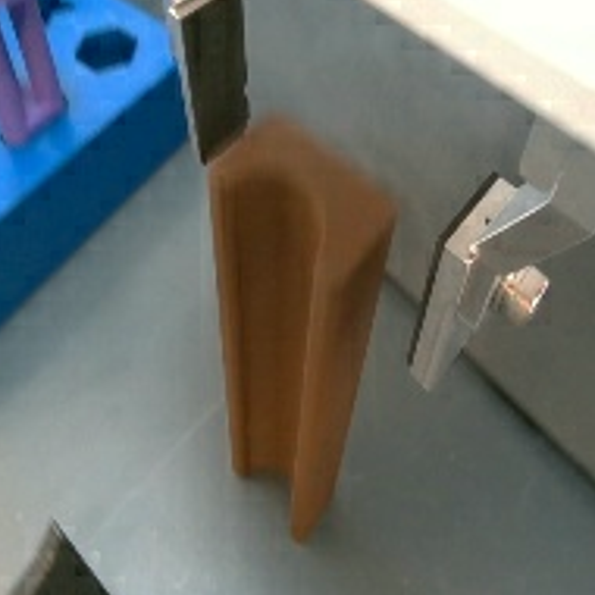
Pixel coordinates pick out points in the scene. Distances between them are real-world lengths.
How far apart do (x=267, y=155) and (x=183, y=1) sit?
0.038m

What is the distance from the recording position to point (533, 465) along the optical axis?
0.866ft

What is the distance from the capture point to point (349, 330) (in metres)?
0.142

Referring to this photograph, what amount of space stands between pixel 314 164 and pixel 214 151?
0.031 meters

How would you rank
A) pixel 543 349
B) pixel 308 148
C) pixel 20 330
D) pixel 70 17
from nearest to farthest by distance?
pixel 308 148
pixel 543 349
pixel 20 330
pixel 70 17

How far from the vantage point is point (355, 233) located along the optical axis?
5.01 inches

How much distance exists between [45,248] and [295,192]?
219 mm

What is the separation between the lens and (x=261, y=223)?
0.149 meters

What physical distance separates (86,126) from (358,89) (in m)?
0.173

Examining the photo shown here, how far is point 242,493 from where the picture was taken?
9.75 inches

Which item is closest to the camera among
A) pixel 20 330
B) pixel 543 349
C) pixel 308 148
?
pixel 308 148

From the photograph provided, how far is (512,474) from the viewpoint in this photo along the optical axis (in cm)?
26.1

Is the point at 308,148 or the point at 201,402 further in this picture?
the point at 201,402

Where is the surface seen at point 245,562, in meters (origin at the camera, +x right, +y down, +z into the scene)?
(-0.025, 0.096, 0.232)

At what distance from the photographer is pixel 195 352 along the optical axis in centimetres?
28.6

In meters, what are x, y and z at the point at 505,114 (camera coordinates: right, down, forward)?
(0.117, -0.077, 0.278)

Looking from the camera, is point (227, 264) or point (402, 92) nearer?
point (227, 264)

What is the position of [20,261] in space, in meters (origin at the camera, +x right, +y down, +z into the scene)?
(-0.162, -0.016, 0.283)

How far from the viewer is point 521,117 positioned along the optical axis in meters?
0.273

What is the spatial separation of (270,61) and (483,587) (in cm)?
29.0

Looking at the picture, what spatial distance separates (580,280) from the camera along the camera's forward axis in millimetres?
257
